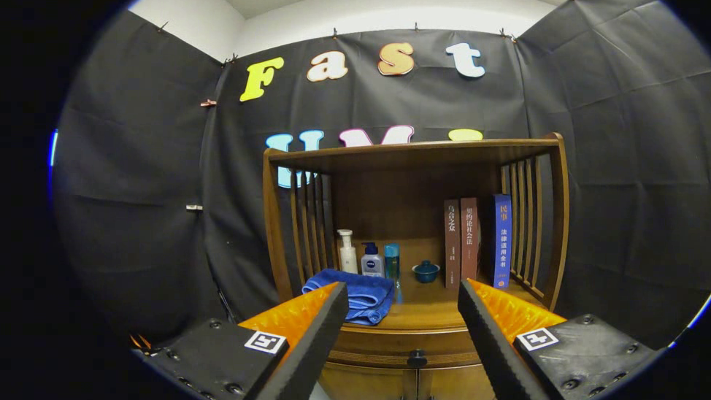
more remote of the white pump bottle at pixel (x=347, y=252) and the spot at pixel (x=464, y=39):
The spot at pixel (x=464, y=39).
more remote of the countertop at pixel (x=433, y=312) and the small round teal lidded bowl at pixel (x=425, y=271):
The small round teal lidded bowl.
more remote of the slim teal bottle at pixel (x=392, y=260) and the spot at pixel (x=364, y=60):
The spot at pixel (x=364, y=60).
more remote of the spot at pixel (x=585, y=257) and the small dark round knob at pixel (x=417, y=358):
The spot at pixel (x=585, y=257).
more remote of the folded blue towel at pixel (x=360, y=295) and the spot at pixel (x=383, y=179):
The spot at pixel (x=383, y=179).
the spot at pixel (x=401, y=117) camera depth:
101 cm.
